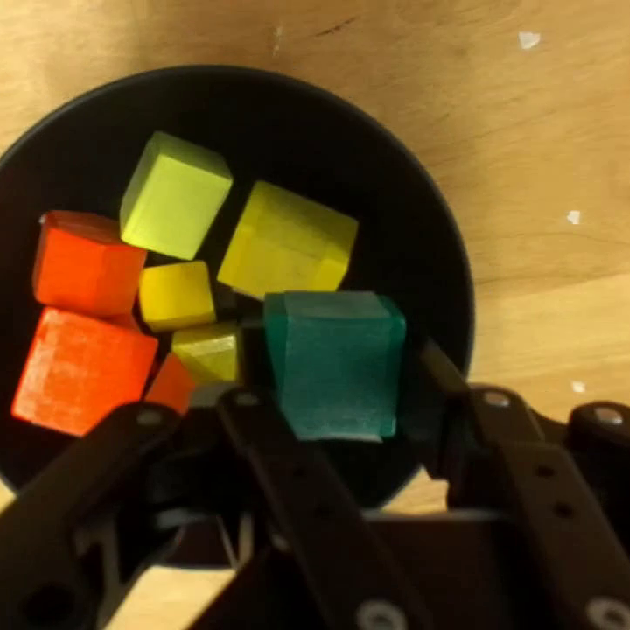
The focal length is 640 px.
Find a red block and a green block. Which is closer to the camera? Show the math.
Red block: pixel (88, 364), depth ≈ 21.3 cm
Green block: pixel (333, 331), depth ≈ 15.7 cm
Depths: 15.7 < 21.3
Closer: green block
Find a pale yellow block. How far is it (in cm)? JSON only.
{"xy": [206, 344], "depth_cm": 24.1}
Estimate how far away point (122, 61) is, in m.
0.24
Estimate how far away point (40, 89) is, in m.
0.24
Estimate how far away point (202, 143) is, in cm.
23.6
